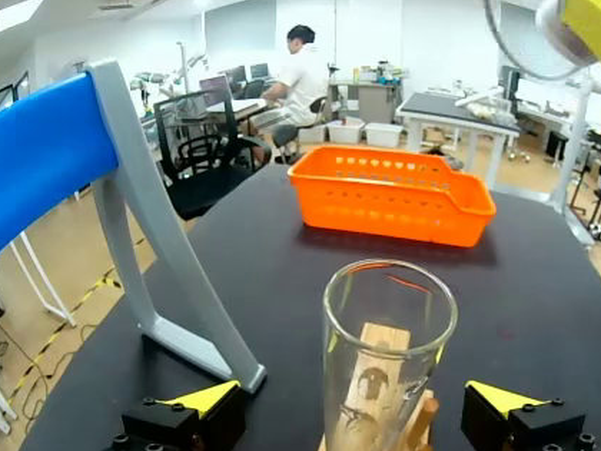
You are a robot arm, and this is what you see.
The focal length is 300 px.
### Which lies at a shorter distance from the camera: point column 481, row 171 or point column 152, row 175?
Point column 152, row 175

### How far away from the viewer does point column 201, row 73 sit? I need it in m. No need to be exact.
Approx. 2.9 m

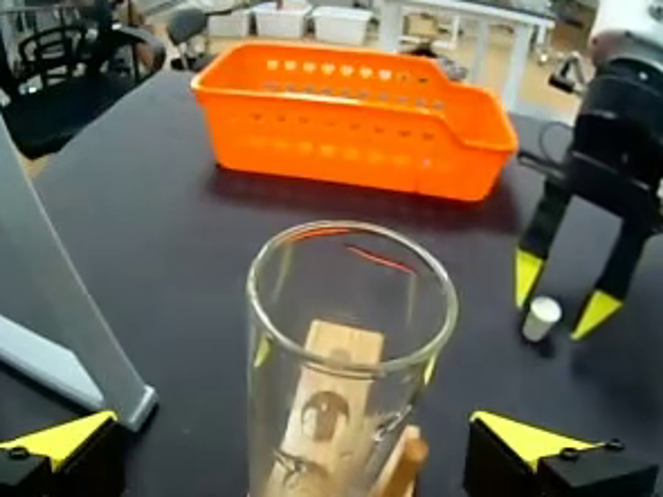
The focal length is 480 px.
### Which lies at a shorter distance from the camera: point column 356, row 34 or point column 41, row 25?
Point column 41, row 25

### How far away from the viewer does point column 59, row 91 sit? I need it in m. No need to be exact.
Approx. 1.4 m

